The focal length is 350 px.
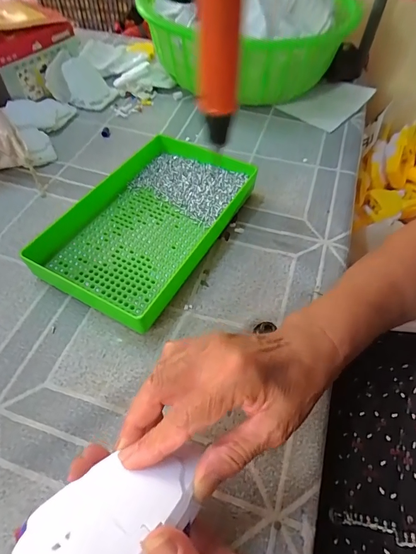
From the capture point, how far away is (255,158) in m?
0.471

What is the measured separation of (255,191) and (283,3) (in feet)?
0.634

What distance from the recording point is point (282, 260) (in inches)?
14.95

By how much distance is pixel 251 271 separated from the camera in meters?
0.374

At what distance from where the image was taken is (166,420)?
0.655 feet

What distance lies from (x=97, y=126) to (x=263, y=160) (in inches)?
9.43

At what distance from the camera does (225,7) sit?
218mm

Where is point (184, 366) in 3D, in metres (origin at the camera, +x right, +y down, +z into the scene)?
(-0.014, 0.055, 0.217)

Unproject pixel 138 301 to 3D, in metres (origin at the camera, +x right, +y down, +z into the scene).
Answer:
(-0.066, 0.023, 0.336)

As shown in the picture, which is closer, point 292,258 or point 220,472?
point 220,472

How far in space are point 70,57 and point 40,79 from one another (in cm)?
5.2

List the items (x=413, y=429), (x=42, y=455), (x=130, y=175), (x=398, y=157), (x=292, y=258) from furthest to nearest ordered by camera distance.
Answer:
(x=398, y=157) > (x=130, y=175) > (x=292, y=258) > (x=42, y=455) > (x=413, y=429)

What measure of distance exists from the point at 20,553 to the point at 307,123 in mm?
536

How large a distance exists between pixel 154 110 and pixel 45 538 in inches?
20.22

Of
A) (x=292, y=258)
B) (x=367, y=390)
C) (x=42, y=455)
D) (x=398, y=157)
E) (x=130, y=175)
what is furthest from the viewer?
(x=398, y=157)

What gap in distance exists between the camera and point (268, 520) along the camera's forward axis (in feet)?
0.804

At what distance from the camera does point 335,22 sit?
0.383m

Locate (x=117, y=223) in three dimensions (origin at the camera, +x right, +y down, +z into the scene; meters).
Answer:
(-0.100, -0.059, 0.389)

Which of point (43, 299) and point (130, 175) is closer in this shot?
point (43, 299)

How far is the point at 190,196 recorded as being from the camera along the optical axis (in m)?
0.409

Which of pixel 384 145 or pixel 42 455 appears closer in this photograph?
pixel 42 455

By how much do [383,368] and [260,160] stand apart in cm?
29.0

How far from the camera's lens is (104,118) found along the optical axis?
50.8 centimetres
